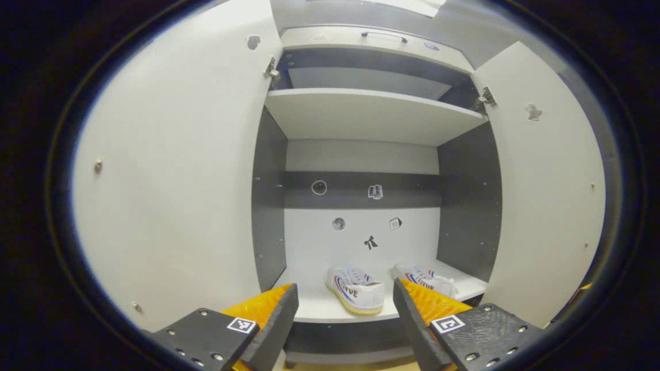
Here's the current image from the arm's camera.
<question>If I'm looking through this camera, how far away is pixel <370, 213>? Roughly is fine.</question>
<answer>620 millimeters.</answer>
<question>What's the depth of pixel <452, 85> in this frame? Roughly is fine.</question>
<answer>400 millimeters.</answer>
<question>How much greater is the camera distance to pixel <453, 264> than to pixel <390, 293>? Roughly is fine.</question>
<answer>100 millimeters.</answer>
